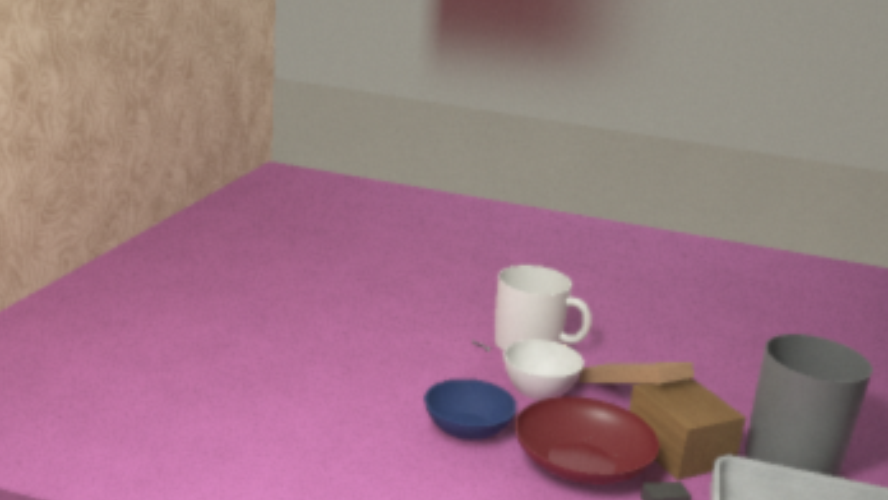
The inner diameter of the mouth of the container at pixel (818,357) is 0.107 meters.
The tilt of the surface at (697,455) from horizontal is 90°.
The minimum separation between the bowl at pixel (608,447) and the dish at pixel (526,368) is 0.038 meters.
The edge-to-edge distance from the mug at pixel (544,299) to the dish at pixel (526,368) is 0.028 meters.
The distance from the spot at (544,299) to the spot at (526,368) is 0.089 meters.
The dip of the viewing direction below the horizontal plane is 21°.
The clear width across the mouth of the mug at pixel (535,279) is 0.091 meters.
